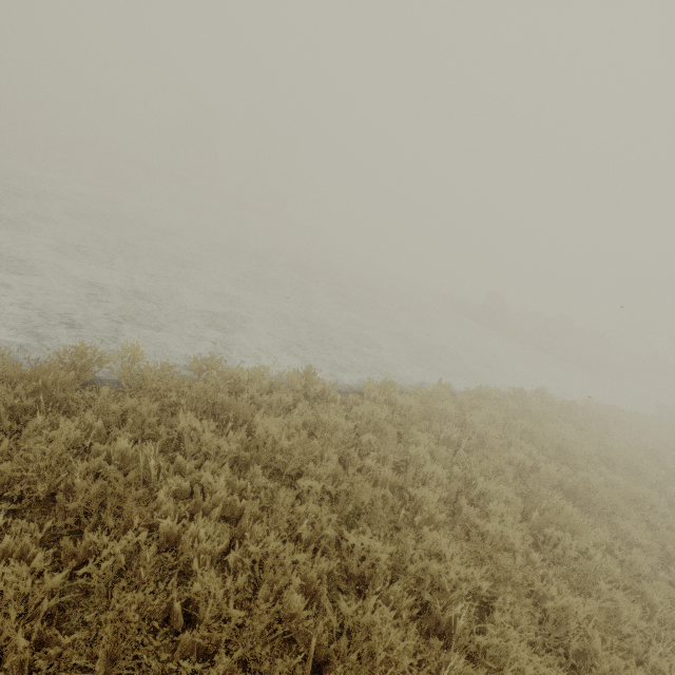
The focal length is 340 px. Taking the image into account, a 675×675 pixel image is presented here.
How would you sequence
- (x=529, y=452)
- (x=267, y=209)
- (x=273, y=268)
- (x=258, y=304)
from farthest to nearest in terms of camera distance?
(x=267, y=209), (x=273, y=268), (x=258, y=304), (x=529, y=452)

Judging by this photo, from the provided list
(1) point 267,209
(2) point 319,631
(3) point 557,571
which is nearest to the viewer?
(2) point 319,631

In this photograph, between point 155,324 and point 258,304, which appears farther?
point 258,304

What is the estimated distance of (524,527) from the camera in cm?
529

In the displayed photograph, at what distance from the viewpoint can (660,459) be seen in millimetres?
10312

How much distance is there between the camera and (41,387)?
3.93 meters

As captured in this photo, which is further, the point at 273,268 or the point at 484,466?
the point at 273,268

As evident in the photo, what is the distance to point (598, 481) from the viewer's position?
728cm

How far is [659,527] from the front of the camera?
22.2 feet

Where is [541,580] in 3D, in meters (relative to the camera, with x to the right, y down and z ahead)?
(2.77, 3.30, 4.58)

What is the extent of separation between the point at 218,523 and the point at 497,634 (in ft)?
9.75

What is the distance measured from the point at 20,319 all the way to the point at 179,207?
25.6 m

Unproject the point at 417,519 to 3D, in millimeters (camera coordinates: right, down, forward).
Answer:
(1052, 2403, 4457)

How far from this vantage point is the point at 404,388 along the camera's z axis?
30.5ft

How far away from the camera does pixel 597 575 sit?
187 inches

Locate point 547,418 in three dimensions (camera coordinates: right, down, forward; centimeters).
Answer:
(619, 237, 992)

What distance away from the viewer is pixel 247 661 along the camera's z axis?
8.91 feet

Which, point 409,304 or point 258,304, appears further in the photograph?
point 409,304

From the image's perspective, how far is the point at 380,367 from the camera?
10.4 meters

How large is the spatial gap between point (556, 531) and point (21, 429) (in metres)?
7.42
